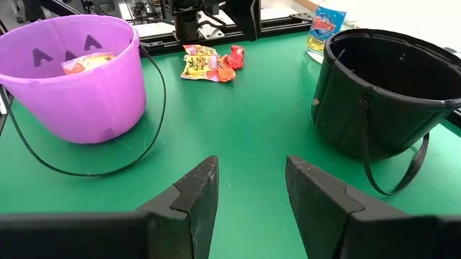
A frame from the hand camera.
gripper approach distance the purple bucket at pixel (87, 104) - 175 millimeters
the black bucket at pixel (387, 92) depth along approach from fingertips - 148 millimeters
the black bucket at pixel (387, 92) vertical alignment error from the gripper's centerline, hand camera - 5 millimeters up
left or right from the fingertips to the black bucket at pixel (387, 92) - right
